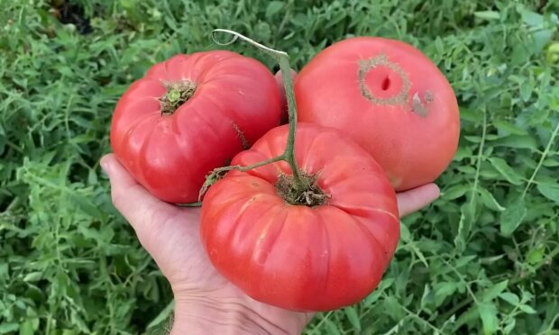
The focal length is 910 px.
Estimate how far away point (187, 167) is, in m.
0.606
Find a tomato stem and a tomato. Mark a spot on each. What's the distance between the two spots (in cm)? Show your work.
Tomato stem: pixel (291, 108), depth ≈ 49.2 cm
Tomato: pixel (297, 231), depth ≈ 51.4 cm
Difference in the image plane ≈ 6.9 cm
Depth difference = 51.4 - 49.2 = 2.2 cm
Distance = √(difference in the image plane² + depth difference²) = √(6.9² + 2.2²) = 7.2 cm
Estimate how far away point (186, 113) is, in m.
0.602
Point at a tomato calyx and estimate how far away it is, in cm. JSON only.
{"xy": [299, 194], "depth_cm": 53.2}
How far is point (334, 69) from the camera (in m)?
0.638
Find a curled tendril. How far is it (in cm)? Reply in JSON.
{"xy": [247, 40], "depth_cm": 48.8}
